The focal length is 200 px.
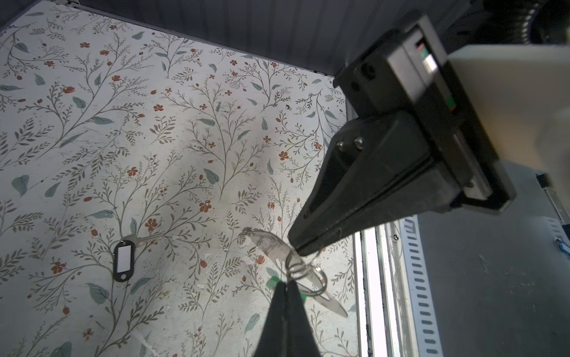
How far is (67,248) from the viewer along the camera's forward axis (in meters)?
0.26

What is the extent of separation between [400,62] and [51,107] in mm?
515

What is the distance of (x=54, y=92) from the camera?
0.35 meters

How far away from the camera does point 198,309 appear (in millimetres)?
259

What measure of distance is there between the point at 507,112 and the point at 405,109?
1.44 inches

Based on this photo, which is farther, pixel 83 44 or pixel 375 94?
pixel 83 44

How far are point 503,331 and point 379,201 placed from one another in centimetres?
44.2

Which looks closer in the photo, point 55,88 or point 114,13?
point 55,88

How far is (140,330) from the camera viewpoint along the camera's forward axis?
9.44 inches

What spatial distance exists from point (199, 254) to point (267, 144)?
0.21 metres

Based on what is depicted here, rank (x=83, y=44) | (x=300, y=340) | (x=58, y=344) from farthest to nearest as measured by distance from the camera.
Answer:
1. (x=83, y=44)
2. (x=58, y=344)
3. (x=300, y=340)

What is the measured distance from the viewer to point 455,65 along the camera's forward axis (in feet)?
0.28

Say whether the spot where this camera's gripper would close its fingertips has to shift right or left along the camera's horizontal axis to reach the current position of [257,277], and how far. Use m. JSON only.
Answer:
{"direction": "left", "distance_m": 0.039}

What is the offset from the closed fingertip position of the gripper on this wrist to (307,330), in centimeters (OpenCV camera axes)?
(0.8, -0.4, -2.8)

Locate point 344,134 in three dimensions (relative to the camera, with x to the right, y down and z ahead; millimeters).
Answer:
(38, -26, 128)

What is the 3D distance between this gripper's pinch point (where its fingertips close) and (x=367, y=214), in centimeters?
5.3

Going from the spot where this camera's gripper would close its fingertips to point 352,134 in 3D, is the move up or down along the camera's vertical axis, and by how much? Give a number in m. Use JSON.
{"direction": "up", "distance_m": 0.075}

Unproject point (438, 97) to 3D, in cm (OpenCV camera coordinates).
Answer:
(6.5, -3.2, 8.4)

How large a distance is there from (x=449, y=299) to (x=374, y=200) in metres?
0.37

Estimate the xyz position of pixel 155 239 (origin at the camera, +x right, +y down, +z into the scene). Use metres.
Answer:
(-0.184, 0.080, 0.283)

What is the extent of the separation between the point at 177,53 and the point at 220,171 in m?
0.30

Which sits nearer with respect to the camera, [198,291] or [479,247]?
[198,291]

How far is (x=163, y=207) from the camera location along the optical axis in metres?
0.30

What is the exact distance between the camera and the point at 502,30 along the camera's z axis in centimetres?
9.9

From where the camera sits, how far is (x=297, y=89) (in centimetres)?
47.2

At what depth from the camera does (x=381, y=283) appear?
326mm

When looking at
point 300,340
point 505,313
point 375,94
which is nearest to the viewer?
point 300,340
